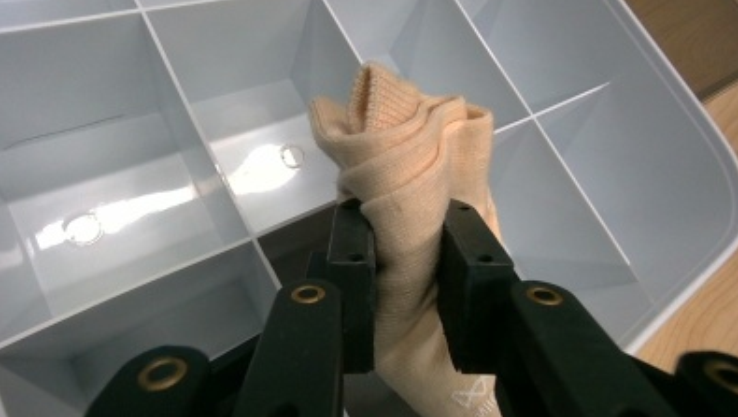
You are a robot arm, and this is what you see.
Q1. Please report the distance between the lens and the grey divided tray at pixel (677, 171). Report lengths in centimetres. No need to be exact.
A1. 18 centimetres

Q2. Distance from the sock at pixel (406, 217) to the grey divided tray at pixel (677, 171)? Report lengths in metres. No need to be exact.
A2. 0.16 metres

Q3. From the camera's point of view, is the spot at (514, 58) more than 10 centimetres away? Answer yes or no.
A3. yes

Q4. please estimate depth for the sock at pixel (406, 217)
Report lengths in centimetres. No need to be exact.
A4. 9 centimetres

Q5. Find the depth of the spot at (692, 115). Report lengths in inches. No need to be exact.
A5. 7 inches

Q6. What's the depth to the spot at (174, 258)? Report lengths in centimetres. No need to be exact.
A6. 15 centimetres

